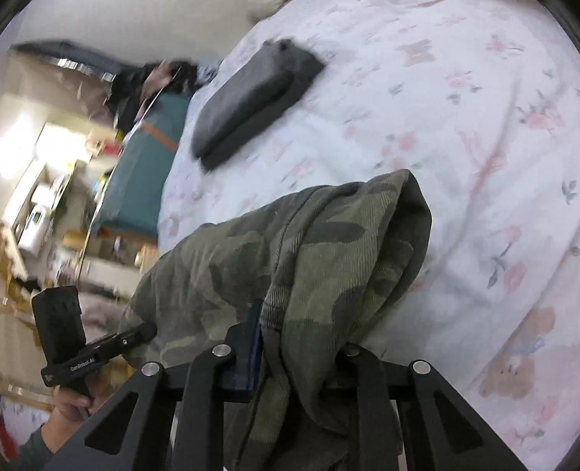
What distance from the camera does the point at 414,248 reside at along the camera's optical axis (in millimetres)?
121

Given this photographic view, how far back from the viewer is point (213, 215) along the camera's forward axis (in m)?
0.414

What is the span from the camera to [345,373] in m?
0.071

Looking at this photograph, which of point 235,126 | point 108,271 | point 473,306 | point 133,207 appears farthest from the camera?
point 108,271

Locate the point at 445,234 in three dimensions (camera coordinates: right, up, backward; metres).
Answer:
(0.119, 0.002, -0.154)

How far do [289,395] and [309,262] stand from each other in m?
0.056

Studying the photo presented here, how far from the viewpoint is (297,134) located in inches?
12.75

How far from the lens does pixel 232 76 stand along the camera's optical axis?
1.496 ft

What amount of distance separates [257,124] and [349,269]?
391 millimetres

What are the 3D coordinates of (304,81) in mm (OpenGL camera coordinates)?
(26, 257, -336)

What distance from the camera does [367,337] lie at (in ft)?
0.562

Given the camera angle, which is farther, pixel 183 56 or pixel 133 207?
pixel 183 56

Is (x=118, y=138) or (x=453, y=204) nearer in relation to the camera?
(x=453, y=204)

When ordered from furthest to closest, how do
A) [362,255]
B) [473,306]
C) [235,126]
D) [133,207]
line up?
[133,207], [235,126], [473,306], [362,255]

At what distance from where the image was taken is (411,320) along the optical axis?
152 millimetres

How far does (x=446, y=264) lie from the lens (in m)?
0.147

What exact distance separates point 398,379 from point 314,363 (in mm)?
30

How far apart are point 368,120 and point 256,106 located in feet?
0.742

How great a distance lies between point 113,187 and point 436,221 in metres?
0.744

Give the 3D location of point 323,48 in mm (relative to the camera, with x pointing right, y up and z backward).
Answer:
(65, 358, -348)

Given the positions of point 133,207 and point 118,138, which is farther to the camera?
point 118,138

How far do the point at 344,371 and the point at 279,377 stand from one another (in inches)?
1.08

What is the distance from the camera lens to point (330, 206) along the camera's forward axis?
4.30 inches
